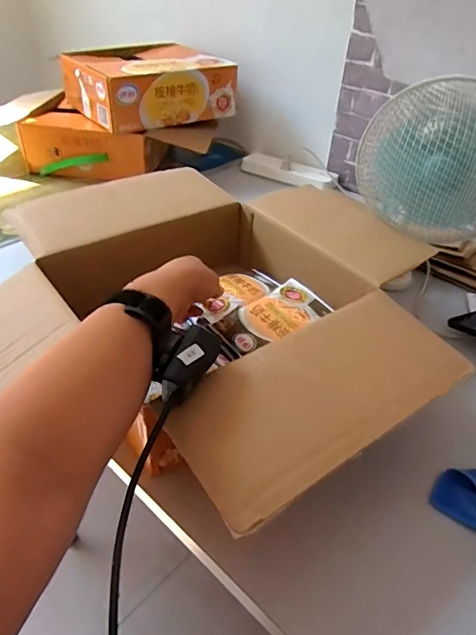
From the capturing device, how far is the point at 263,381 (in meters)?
0.415

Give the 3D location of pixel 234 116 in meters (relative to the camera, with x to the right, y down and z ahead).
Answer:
(-0.009, -0.490, 1.141)

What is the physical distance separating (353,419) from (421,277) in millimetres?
448

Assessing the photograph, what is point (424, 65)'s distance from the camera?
87.7 centimetres

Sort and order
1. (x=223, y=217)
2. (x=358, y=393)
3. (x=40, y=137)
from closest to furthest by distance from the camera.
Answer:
(x=358, y=393)
(x=223, y=217)
(x=40, y=137)

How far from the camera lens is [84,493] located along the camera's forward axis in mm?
293

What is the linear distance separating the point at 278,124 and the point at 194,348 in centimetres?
94.2

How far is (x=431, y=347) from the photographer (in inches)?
18.80

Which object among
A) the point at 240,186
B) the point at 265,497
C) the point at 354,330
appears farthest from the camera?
the point at 240,186

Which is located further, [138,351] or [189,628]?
[189,628]

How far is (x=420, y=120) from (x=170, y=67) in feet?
2.104

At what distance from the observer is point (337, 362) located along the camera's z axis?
44.2 centimetres

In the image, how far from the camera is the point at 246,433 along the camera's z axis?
1.250ft

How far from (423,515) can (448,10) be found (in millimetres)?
838

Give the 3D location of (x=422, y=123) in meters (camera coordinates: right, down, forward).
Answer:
(0.235, -0.247, 0.595)

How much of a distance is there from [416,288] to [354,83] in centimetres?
49.8

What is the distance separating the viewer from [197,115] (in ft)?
3.540

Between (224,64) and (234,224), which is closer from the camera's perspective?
(234,224)

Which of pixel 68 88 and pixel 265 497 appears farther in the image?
pixel 68 88

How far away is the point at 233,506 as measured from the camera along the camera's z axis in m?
0.338

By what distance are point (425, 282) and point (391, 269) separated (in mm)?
200

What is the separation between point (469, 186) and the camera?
625 millimetres

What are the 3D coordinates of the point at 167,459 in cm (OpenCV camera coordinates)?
(-6.8, 13.8, 45.6)
